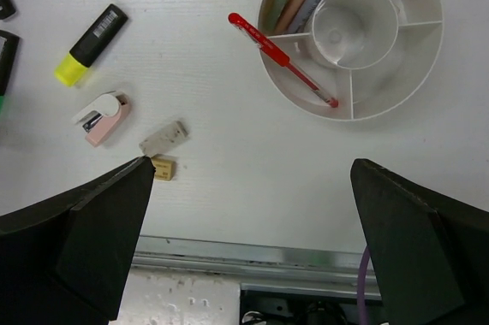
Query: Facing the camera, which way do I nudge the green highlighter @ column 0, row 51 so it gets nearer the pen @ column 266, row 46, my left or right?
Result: left
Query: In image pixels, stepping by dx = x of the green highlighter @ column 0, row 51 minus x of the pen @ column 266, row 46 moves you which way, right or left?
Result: left
